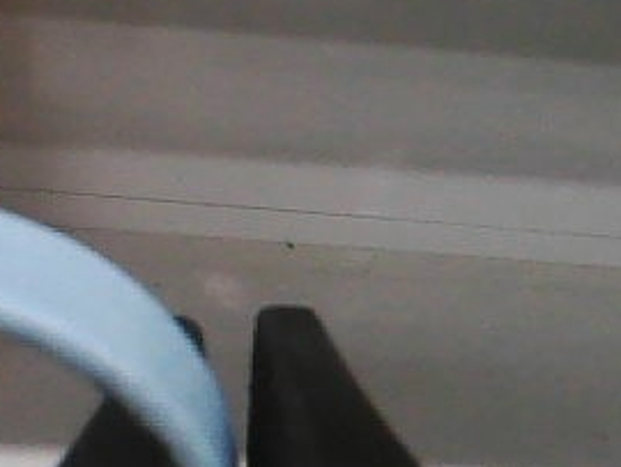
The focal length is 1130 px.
Of the point at (x=449, y=258) and the point at (x=440, y=429), the camera is farther from the point at (x=449, y=258).
Of the two, the point at (x=617, y=323) and the point at (x=514, y=447), the farther is the point at (x=617, y=323).
The straight-line distance between the point at (x=514, y=447) and the point at (x=449, y=258) is 17.6 centimeters.
The point at (x=313, y=330) sits 11.0 centimeters from the camera.
Going straight from the point at (x=258, y=166) to the point at (x=88, y=396) covers 19.0 centimeters.
The Euclidean distance from the point at (x=313, y=330) to the point at (x=617, y=323) measures 57.0 centimeters.
